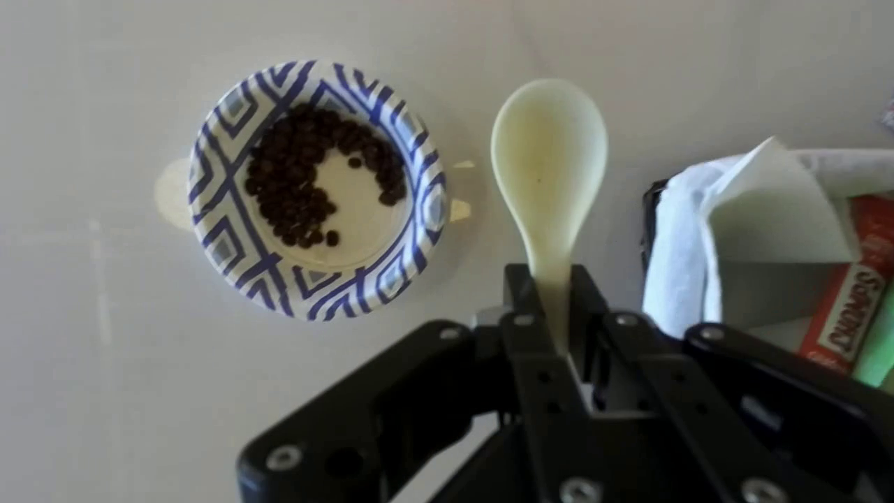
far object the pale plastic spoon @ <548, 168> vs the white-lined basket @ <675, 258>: The white-lined basket
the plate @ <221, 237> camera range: 30 cm
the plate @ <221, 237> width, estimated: 15 cm
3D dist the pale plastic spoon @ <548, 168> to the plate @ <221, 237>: 22 cm
